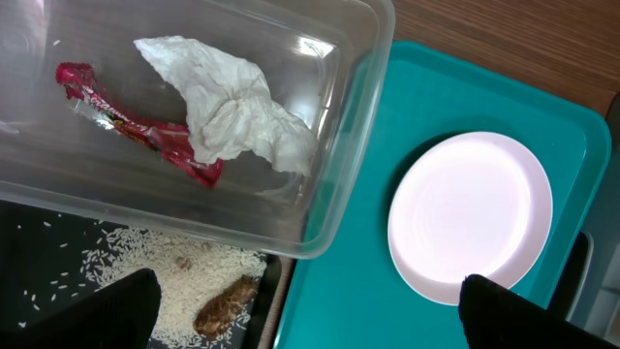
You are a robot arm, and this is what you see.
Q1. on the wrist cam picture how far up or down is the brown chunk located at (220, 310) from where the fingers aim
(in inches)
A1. 7.0 in down

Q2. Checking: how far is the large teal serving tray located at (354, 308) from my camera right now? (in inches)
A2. 13.6 in

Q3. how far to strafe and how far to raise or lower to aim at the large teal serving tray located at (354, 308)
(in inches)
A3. 1.9 in to the right, 8.3 in down

